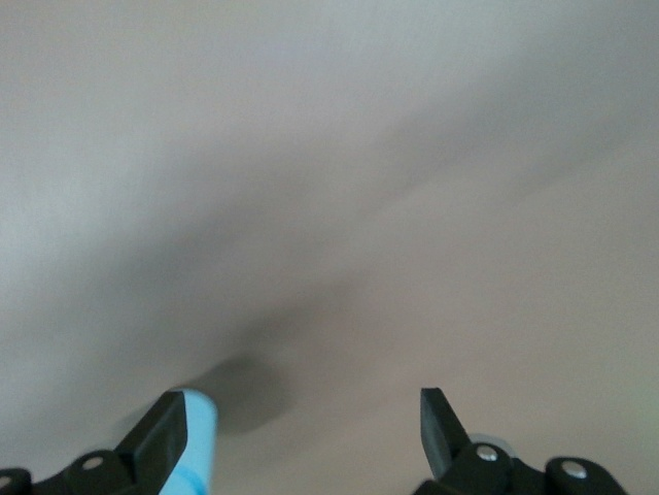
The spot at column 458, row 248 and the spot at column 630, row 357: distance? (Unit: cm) 21.4 centimeters
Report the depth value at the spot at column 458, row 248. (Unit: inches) 12.6 inches
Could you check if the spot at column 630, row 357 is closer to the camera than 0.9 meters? yes
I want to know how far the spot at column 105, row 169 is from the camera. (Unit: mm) 284 millimeters
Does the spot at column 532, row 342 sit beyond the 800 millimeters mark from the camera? no
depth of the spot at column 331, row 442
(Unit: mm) 399 millimeters
